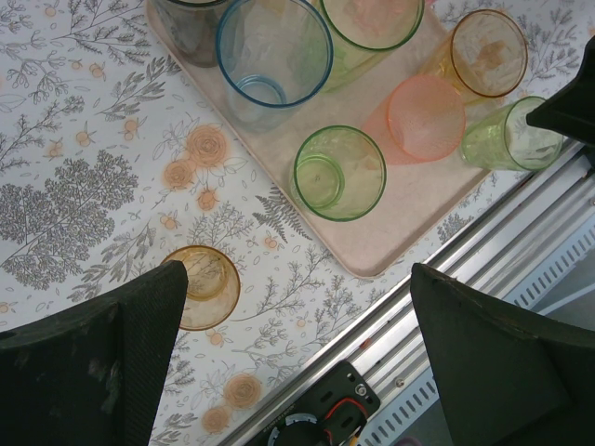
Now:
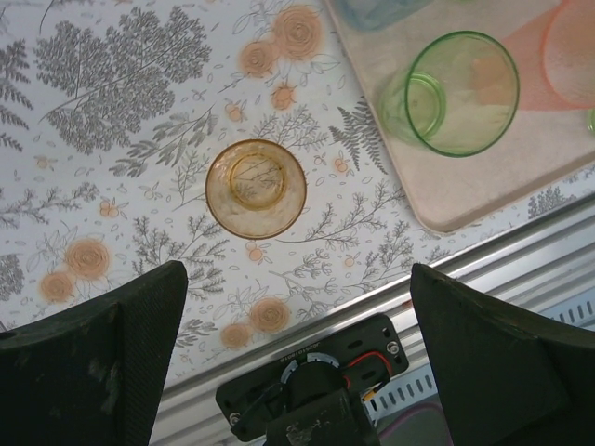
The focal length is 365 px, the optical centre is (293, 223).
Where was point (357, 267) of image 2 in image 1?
[309, 325]
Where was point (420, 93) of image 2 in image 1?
[320, 168]
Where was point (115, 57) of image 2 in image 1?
[56, 202]
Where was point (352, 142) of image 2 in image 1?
[275, 221]
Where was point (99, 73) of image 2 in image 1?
[44, 218]
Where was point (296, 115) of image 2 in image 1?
[222, 211]
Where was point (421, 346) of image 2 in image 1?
[387, 380]
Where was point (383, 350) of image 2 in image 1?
[353, 395]
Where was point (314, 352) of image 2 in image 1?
[291, 414]
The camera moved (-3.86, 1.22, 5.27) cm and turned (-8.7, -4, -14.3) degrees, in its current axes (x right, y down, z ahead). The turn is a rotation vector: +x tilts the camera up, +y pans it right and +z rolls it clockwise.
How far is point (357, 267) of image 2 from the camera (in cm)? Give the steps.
Same point in image 1: (309, 325)
Lens distortion: small
Without the rotation = (309, 325) rotated by (8.7, 4, 14.3) degrees = (315, 272)
Disparity in x = 315 - 357 = -42 px
Pixels from centre = 315 - 293 = 22 px
Depth = (focal length · move right - pixels from centre · move ahead) / disparity = (365 · (-3.86) - 22 · 5.27) / (-42) = (-1408.9 - 115.94) / (-42) = -1524.84 / (-42) = 36.3 cm
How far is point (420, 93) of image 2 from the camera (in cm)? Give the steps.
Same point in image 1: (320, 168)
Lens distortion: small
Without the rotation = (320, 168) rotated by (8.7, 4, 14.3) degrees = (367, 121)
Disparity in x = 367 - 420 = -53 px
Pixels from centre = 367 - 293 = 74 px
Depth = (focal length · move right - pixels from centre · move ahead) / disparity = (365 · (-3.86) - 74 · 5.27) / (-53) = (-1408.9 - 389.98) / (-53) = -1798.88 / (-53) = 33.9 cm
